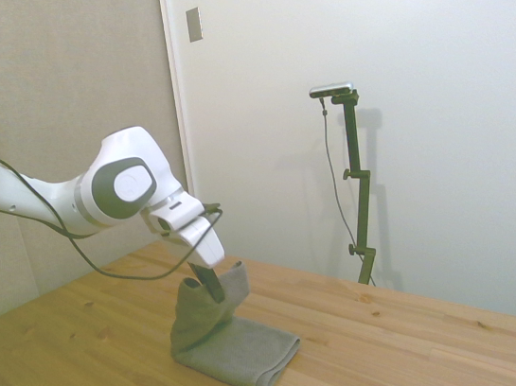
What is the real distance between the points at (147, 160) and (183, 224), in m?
0.12
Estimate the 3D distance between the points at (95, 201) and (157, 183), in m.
0.12
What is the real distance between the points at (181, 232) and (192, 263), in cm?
11.8
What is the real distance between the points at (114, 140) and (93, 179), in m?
0.09
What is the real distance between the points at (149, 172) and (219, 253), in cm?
16.8
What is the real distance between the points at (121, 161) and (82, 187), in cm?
6.8
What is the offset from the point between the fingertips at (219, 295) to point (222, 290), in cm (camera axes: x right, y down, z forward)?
0.5, -1.0, -0.6
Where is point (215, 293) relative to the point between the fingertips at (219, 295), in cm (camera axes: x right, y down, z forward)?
-0.7, -0.7, -1.3
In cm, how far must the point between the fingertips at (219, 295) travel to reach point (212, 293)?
2.2
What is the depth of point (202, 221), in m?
0.59
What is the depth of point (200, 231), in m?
0.58
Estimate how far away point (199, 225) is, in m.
0.59
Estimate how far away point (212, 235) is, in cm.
59.1
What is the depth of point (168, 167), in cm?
63.7
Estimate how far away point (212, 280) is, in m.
0.68
